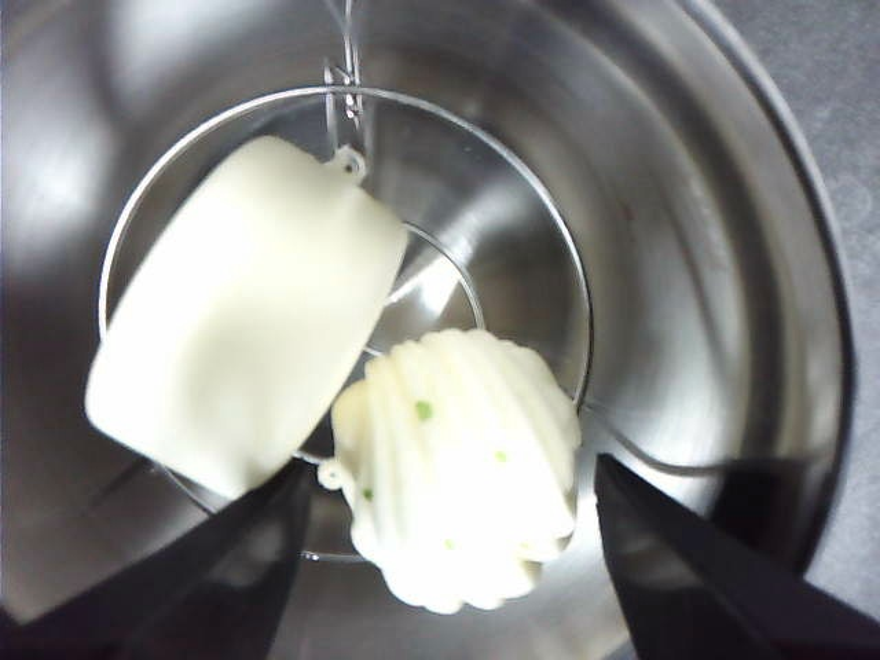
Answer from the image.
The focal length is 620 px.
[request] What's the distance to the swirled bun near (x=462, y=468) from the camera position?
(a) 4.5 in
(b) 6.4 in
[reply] a
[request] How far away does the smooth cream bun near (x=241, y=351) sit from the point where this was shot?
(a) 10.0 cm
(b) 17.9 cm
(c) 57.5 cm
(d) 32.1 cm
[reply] a
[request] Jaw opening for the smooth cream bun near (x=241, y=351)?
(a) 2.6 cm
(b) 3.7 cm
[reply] b
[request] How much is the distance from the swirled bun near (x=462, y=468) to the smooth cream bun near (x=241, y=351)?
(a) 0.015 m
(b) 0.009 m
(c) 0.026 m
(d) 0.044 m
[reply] d
